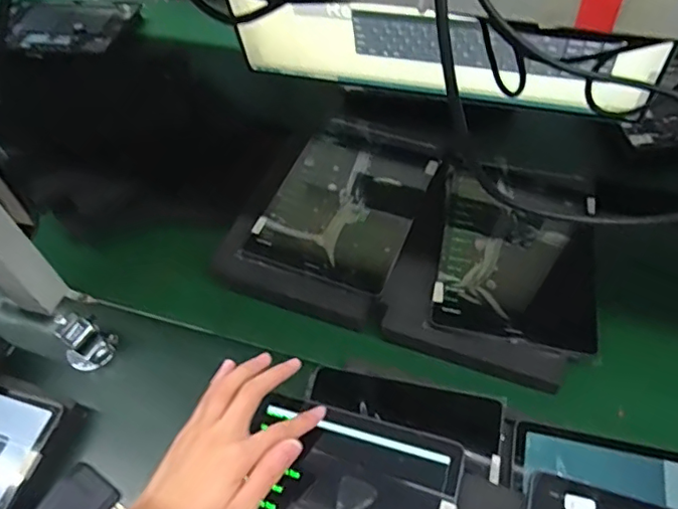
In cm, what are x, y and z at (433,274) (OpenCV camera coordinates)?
(9.8, 2.1, 59.7)

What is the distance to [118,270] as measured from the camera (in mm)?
712

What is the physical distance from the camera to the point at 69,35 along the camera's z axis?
96.9 centimetres

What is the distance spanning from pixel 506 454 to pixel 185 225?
50.1 cm

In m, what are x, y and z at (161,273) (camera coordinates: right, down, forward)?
(-0.233, 0.024, 0.751)

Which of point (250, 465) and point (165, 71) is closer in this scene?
point (250, 465)

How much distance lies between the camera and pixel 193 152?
756mm

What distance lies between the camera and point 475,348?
552 millimetres

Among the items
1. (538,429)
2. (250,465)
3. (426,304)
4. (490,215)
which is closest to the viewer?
(250,465)

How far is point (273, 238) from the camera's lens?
0.63 meters

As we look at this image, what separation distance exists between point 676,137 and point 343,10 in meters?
0.44

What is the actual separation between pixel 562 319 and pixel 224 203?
18.39 inches

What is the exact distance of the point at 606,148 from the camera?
2.288 ft

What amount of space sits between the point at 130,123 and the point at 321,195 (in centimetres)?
24.9

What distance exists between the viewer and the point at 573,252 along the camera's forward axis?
2.000 ft

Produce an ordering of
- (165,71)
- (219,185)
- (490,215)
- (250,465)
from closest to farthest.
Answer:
(250,465), (490,215), (165,71), (219,185)

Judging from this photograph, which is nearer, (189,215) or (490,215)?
(490,215)

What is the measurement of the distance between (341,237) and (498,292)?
6.89 inches

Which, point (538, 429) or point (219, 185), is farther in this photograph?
point (219, 185)

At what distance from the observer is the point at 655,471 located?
44.5 centimetres

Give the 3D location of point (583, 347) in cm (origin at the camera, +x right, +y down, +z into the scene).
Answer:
(23.5, 8.9, 54.7)

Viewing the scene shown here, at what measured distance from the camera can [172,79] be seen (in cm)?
71.9

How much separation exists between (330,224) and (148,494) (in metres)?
0.35
